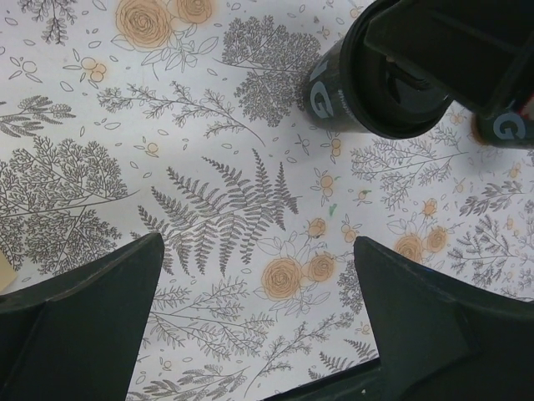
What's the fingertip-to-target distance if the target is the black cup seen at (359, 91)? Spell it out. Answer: twelve centimetres
